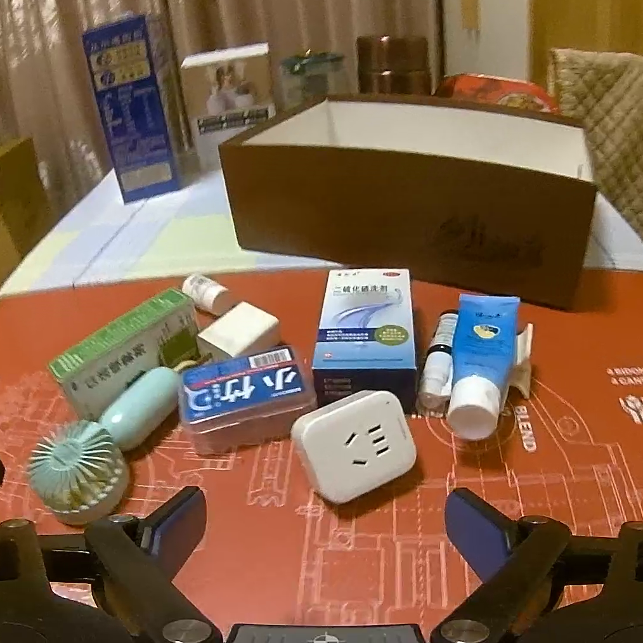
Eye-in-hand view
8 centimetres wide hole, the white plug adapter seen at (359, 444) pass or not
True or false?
True
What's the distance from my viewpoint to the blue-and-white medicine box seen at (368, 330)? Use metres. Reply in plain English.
From where the picture was taken, the blue-and-white medicine box seen at (368, 330) is about 0.313 metres away.
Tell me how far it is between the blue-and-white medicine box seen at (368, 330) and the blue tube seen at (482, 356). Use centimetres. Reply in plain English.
Taking depth into account, the blue-and-white medicine box seen at (368, 330) and the blue tube seen at (482, 356) are 7.7 centimetres apart.
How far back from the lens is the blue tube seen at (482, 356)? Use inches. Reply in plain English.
The blue tube seen at (482, 356) is at a depth of 11.0 inches.
